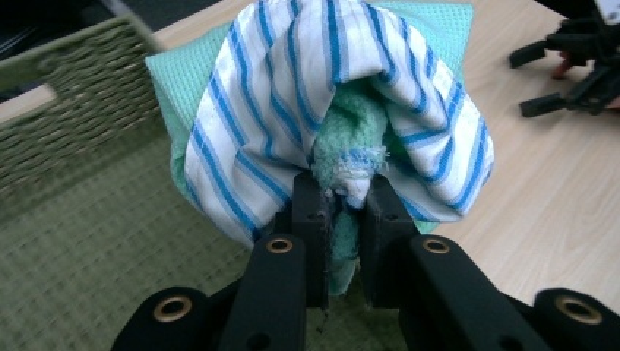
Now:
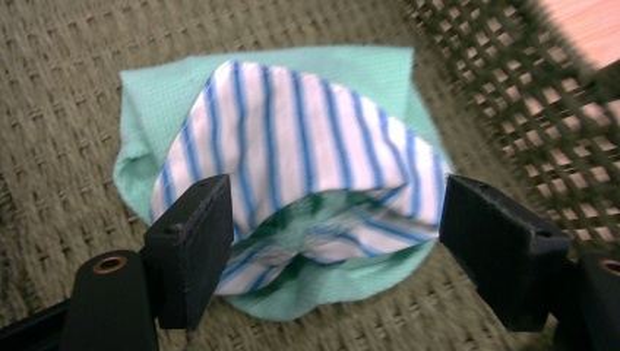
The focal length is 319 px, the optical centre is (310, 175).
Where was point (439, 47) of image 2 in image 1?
hidden
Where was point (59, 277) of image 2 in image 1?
out of view
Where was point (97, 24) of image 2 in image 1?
[28, 248]
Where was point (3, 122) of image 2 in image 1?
out of view
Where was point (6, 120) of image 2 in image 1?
out of view
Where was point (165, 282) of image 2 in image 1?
on the gripper
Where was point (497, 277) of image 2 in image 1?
on the gripper
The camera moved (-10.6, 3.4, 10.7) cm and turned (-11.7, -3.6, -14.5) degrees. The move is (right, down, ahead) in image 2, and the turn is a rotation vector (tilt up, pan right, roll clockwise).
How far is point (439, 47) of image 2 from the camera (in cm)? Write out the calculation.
In image 1: hidden, so can't triangulate
Depth ≈ 19.5 cm
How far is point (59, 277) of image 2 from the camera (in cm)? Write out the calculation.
In image 1: out of view, so can't triangulate
Depth ≈ 15.1 cm
